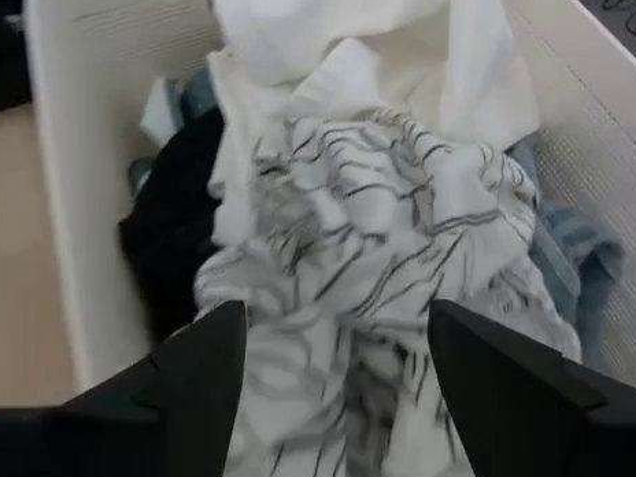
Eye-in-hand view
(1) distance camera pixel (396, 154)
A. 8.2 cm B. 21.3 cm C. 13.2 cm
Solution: B. 21.3 cm
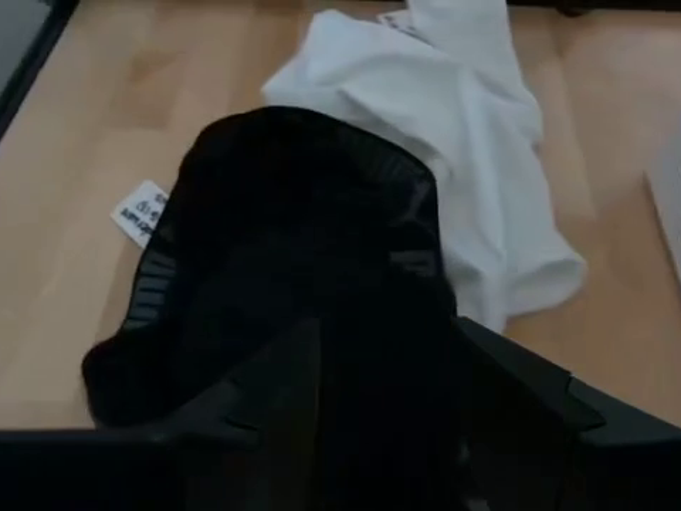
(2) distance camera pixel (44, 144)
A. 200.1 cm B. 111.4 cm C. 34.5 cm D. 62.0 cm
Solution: C. 34.5 cm
